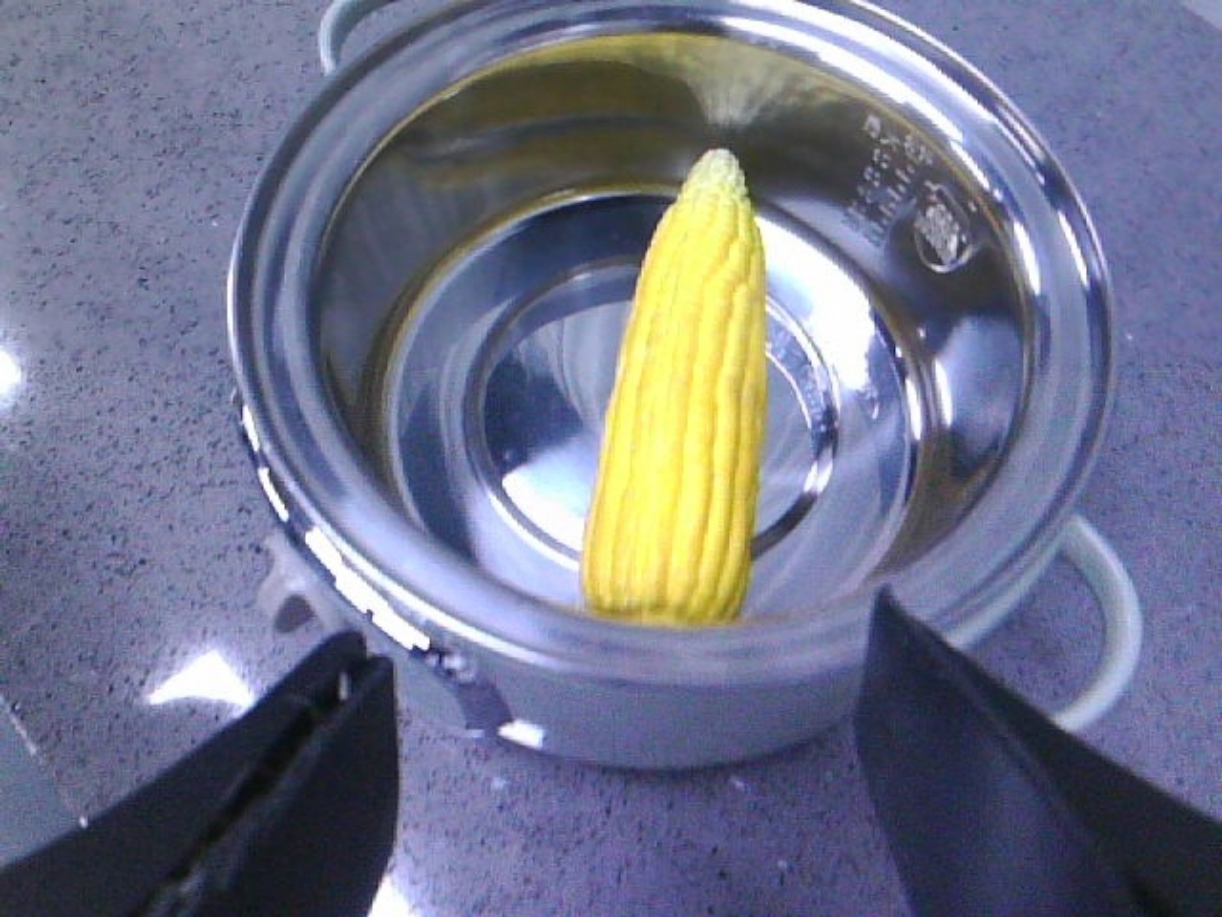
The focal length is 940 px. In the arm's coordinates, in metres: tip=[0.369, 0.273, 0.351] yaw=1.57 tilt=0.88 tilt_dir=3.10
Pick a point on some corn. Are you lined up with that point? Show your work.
Corn: at (676, 488)
Spot straight below the gripper: (592, 875)
Offset right in the image ≈ 0.022 m
Offset up in the image ≈ 0.088 m
Image right, in the arm's axes = (cos(yaw), sin(yaw)) = (cos(1.57), sin(1.57)) = (0.001, 1.000)
Image up, in the arm's axes = (-sin(yaw), cos(yaw)) = (-1.000, 0.001)
Move = offset right · image right + offset up · image up = 0.022 · (0.001, 1.000) + 0.088 · (-1.000, 0.001) = (-0.088, 0.022) m
Goal = tip + move = (0.369, 0.273) + (-0.088, 0.022) = (0.281, 0.295) m
Distance to move = √((-0.088)² + 0.022²) = 0.091 m
Lined up (within 0.02 m)? 0.091 ≥ 0.02, so no
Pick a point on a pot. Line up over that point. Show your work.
Pot: at (451, 218)
Spot straight below the gripper: (592, 875)
Offset right in the image ≈ -0.050 m
Offset up in the image ≈ 0.197 m
Image right, in the arm's axes = (cos(yaw), sin(yaw)) = (cos(1.57), sin(1.57)) = (0.001, 1.000)
Image up, in the arm's axes = (-sin(yaw), cos(yaw)) = (-1.000, 0.001)
Move = offset right · image right + offset up · image up = -0.050 · (0.001, 1.000) + 0.197 · (-1.000, 0.001) = (-0.197, -0.050) m
Goal = tip + move = (0.369, 0.273) + (-0.197, -0.050) = (0.172, 0.223) m
Distance to move = √((-0.197)² + (-0.050)²) = 0.203 m
Lined up already (within 0.02 m)? 0.203 ≥ 0.02, so no
